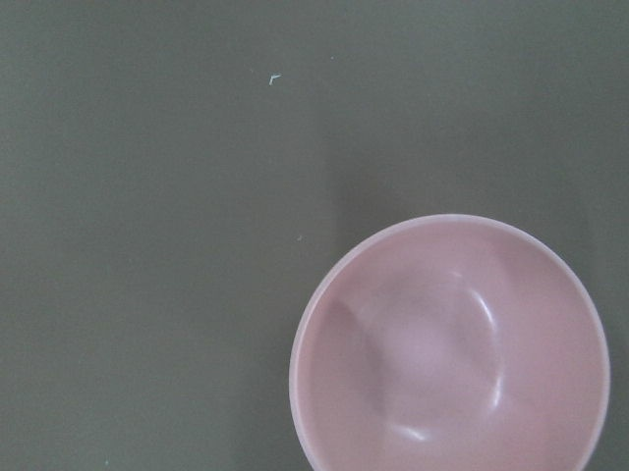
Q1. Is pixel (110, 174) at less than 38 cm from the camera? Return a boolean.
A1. true

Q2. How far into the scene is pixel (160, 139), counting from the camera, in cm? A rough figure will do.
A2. 24 cm

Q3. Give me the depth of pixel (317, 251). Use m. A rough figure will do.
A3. 0.24 m

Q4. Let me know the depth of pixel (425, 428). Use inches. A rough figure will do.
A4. 10 in

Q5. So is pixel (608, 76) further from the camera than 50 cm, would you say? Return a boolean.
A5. false

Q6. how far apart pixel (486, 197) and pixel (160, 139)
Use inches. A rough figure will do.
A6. 7 in

